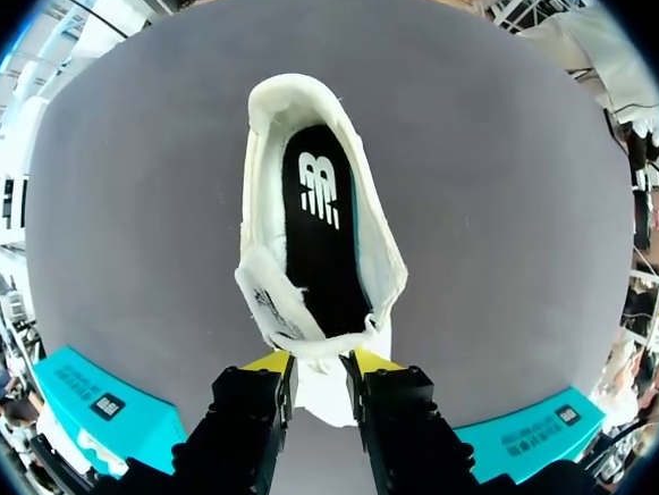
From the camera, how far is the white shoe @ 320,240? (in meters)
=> 0.184
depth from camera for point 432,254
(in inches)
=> 8.7
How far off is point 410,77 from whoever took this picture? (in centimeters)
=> 20.4
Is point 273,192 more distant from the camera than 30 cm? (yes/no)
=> No.
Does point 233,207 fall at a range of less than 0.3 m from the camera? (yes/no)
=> Yes.
